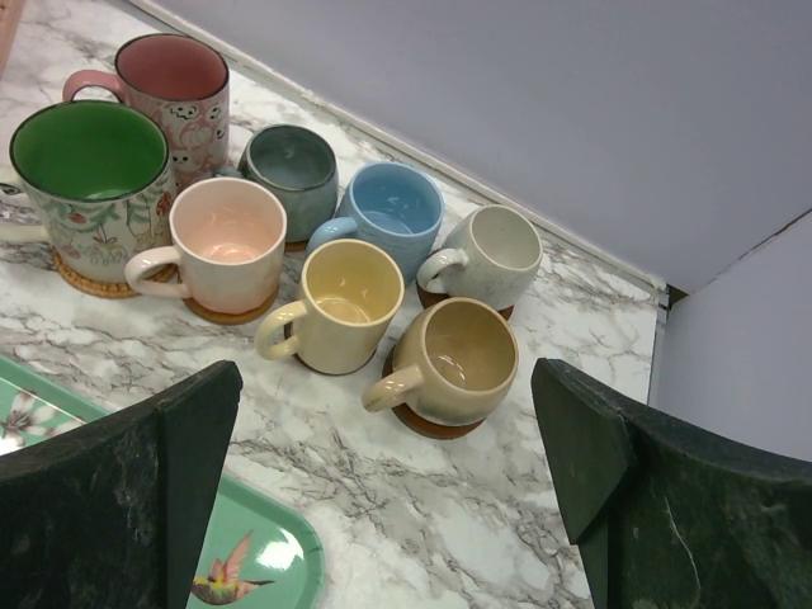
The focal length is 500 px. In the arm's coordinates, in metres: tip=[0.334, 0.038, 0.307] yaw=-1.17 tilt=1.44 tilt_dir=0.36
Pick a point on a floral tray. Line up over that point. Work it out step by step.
Floral tray: pixel (263, 555)
Spot straight below the gripper: (288, 519)
Offset right in the image ≈ -0.015 m
Offset up in the image ≈ -0.023 m
Image right, in the arm's axes = (cos(yaw), sin(yaw)) = (cos(-1.17), sin(-1.17)) = (0.390, -0.921)
Image up, in the arm's axes = (-sin(yaw), cos(yaw)) = (0.921, 0.390)
Move = offset right × image right + offset up × image up = -0.015 × (0.390, -0.921) + (-0.023) × (0.921, 0.390) = (-0.027, 0.005) m
Target = tip + move = (0.334, 0.038) + (-0.027, 0.005) = (0.307, 0.043) m
Distance to move = √((-0.027)² + 0.005²) = 0.027 m
Lined up to begin with (within 0.02 m)? 0.027 ≥ 0.02, so no
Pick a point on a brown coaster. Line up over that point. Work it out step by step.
Brown coaster: pixel (105, 291)
Spot straight below the gripper: (288, 519)
Offset right in the image ≈ -0.175 m
Offset up in the image ≈ 0.177 m
Image right, in the arm's axes = (cos(yaw), sin(yaw)) = (cos(-1.17), sin(-1.17)) = (0.390, -0.921)
Image up, in the arm's axes = (-sin(yaw), cos(yaw)) = (0.921, 0.390)
Move = offset right × image right + offset up × image up = -0.175 × (0.390, -0.921) + 0.177 × (0.921, 0.390) = (0.095, 0.230) m
Target = tip + move = (0.334, 0.038) + (0.095, 0.230) = (0.429, 0.268) m
Distance to move = √(0.095² + 0.230²) = 0.249 m
Lined up to begin with (within 0.02 m)? 0.249 ≥ 0.02, so no
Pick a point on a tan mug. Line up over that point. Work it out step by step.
Tan mug: pixel (454, 362)
Spot straight below the gripper: (288, 519)
Offset right in the image ≈ 0.135 m
Offset up in the image ≈ 0.139 m
Image right, in the arm's axes = (cos(yaw), sin(yaw)) = (cos(-1.17), sin(-1.17)) = (0.390, -0.921)
Image up, in the arm's axes = (-sin(yaw), cos(yaw)) = (0.921, 0.390)
Move = offset right × image right + offset up × image up = 0.135 × (0.390, -0.921) + 0.139 × (0.921, 0.390) = (0.181, -0.070) m
Target = tip + move = (0.334, 0.038) + (0.181, -0.070) = (0.515, -0.032) m
Distance to move = √(0.181² + (-0.070)²) = 0.194 m
Lined up to begin with (within 0.02 m)? 0.194 ≥ 0.02, so no
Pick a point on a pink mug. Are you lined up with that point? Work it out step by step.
Pink mug: pixel (170, 76)
Spot straight below the gripper: (288, 519)
Offset right in the image ≈ -0.153 m
Offset up in the image ≈ 0.346 m
Image right, in the arm's axes = (cos(yaw), sin(yaw)) = (cos(-1.17), sin(-1.17)) = (0.390, -0.921)
Image up, in the arm's axes = (-sin(yaw), cos(yaw)) = (0.921, 0.390)
Move = offset right × image right + offset up × image up = -0.153 × (0.390, -0.921) + 0.346 × (0.921, 0.390) = (0.259, 0.276) m
Target = tip + move = (0.334, 0.038) + (0.259, 0.276) = (0.593, 0.314) m
Distance to move = √(0.259² + 0.276²) = 0.378 m
Lined up (within 0.02 m)? 0.378 ≥ 0.02, so no
